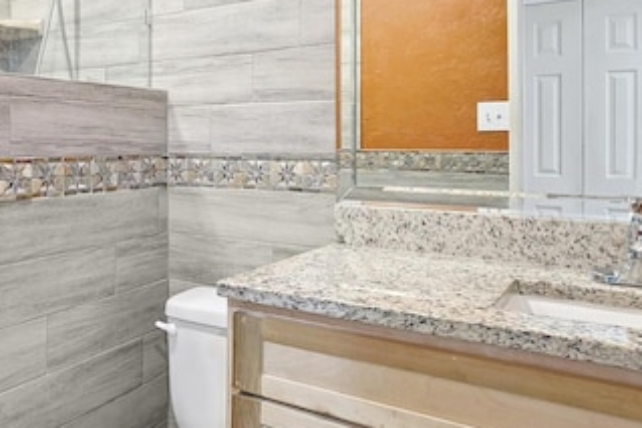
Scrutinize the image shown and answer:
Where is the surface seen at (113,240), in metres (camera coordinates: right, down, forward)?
(-0.63, 0.08, 1.72)

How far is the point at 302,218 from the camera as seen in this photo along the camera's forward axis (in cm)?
175

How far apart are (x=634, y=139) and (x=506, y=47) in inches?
13.6

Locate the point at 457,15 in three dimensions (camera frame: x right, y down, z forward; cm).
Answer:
(34, -52, 157)

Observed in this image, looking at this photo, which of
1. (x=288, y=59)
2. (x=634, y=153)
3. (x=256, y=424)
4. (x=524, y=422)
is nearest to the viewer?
(x=524, y=422)

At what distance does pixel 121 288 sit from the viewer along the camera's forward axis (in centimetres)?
177

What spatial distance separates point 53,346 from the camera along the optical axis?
1546mm

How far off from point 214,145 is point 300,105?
0.33 meters

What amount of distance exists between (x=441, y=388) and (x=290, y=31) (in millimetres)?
1062

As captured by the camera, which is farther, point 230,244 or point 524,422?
point 230,244

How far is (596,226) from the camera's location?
1.47 metres

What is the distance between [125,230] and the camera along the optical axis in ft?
5.79

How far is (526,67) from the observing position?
151 centimetres

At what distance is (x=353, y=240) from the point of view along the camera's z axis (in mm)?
1691

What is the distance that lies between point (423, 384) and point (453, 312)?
13 centimetres

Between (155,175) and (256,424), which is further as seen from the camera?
(155,175)

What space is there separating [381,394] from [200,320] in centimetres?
67

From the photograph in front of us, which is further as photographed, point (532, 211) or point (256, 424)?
point (532, 211)

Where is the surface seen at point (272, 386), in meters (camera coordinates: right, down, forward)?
(-0.10, 0.33, 1.20)

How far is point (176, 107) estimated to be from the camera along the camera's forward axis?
189 centimetres

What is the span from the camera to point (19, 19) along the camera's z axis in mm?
1581

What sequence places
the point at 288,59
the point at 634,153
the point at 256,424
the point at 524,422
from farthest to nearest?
the point at 288,59
the point at 634,153
the point at 256,424
the point at 524,422

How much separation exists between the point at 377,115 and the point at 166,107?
707mm
